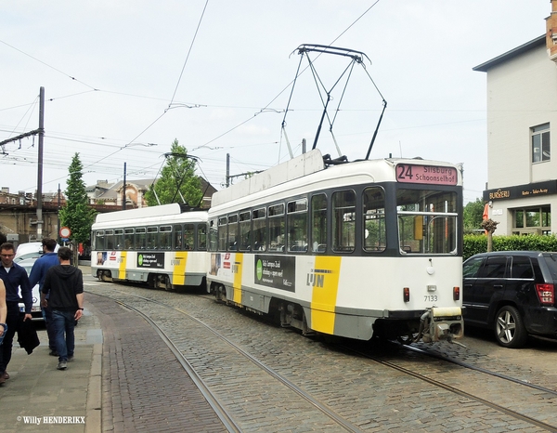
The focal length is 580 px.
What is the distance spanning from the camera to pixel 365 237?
832 centimetres

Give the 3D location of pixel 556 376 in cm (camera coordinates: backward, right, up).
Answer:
(-744, 355, -204)

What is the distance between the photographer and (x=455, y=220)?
851 centimetres

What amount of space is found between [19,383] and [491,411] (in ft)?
17.5

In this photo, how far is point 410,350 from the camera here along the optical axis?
9.19 meters

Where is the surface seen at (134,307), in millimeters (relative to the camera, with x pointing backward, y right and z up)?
(-16328, -4042, -2534)

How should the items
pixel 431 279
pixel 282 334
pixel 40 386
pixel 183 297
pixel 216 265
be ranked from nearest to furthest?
pixel 40 386 → pixel 431 279 → pixel 282 334 → pixel 216 265 → pixel 183 297

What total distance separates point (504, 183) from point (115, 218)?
1721 cm

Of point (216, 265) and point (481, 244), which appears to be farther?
point (481, 244)

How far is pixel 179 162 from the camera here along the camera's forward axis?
4438 cm

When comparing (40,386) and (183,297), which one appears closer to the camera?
(40,386)

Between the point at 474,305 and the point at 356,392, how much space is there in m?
4.67

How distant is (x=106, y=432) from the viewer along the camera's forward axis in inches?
209

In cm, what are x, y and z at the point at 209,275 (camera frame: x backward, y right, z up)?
(-1719, -204, -174)

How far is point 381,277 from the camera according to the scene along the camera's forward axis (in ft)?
26.4

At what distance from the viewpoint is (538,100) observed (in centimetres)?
2320

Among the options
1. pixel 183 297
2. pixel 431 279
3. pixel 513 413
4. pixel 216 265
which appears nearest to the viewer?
pixel 513 413

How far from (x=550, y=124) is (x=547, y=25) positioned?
3.66 m

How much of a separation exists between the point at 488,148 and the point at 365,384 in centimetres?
2139

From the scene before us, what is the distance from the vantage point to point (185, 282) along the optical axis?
20625mm

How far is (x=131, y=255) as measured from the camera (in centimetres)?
2444

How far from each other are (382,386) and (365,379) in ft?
1.25

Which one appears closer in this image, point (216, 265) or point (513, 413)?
point (513, 413)
